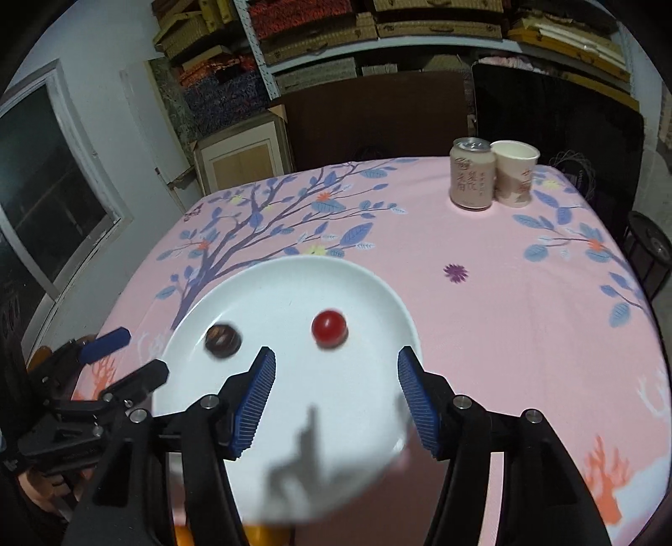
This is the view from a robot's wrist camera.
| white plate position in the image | (294, 277) |
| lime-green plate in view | No |
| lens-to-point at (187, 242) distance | 44.7 cm |
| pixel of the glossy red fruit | (329, 328) |
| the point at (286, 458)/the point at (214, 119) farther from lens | The point at (214, 119) |
